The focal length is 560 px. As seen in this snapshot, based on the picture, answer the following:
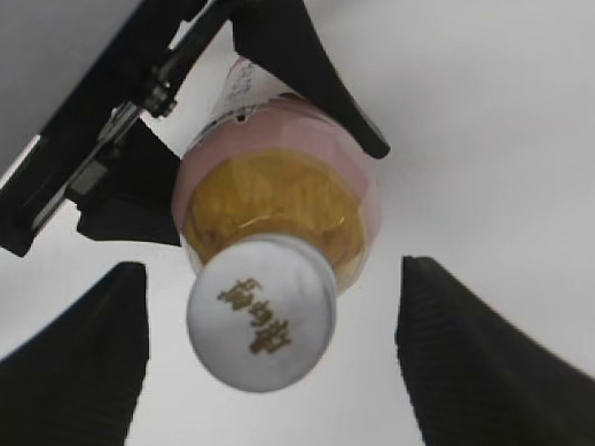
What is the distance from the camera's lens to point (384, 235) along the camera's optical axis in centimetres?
35.0

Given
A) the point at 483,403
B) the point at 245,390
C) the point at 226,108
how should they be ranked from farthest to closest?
the point at 226,108
the point at 245,390
the point at 483,403

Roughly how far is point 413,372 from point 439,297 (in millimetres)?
23

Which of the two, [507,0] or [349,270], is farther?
[507,0]

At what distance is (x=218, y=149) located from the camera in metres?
0.163

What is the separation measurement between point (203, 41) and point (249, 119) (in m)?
0.028

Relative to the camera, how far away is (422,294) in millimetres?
107

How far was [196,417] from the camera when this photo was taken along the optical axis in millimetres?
345

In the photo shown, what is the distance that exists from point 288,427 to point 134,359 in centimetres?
26.0

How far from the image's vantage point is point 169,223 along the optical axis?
0.639 ft

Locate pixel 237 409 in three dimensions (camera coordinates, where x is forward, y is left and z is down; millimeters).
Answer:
(347, 36, 112)

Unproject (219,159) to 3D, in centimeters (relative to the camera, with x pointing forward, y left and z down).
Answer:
(16.1, 2.2, -1.8)

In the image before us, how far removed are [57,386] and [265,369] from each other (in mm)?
50

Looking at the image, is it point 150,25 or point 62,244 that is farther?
point 62,244

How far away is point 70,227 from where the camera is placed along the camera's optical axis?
0.334m

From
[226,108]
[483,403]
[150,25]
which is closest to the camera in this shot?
[483,403]

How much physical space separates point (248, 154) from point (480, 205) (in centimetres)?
23.3

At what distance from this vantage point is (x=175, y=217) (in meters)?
0.170

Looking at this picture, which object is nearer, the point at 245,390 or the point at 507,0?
the point at 245,390

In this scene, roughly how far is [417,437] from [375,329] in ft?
0.230

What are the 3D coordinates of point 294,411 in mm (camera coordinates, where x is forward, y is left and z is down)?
(350, 2, 113)

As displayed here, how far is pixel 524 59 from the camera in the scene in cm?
34.9

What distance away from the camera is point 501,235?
0.355 meters
